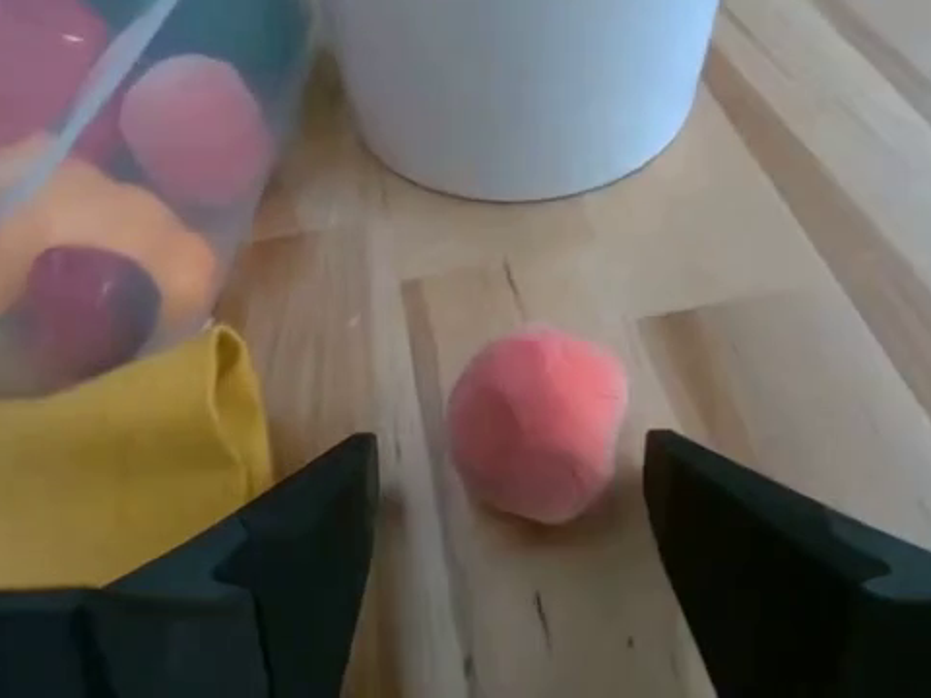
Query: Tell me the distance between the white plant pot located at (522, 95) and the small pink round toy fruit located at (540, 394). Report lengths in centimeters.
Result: Around 6.5 cm, point to point.
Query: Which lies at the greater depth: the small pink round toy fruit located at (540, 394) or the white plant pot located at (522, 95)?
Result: I'd go with the white plant pot.
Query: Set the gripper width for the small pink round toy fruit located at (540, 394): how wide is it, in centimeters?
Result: The small pink round toy fruit located at (540, 394): about 2.8 cm.
